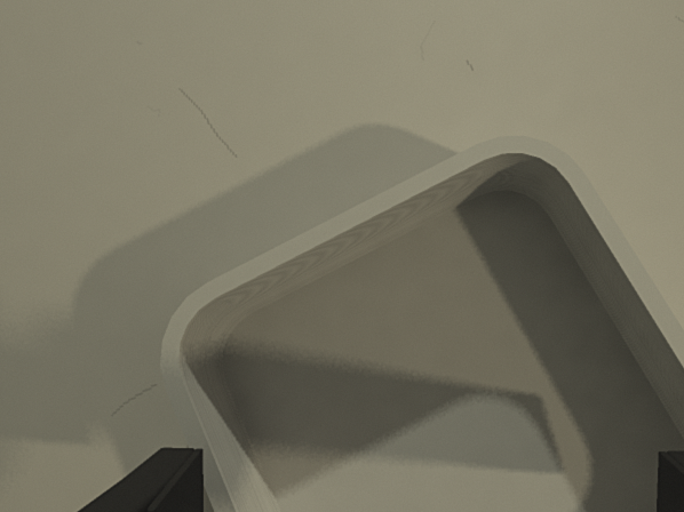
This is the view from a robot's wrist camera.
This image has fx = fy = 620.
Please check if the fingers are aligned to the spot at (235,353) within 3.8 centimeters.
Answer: no
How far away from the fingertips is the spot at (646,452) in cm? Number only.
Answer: 7.0
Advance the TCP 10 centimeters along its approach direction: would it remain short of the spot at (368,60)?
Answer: no
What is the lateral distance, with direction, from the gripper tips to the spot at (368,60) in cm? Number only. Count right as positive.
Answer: -1.7
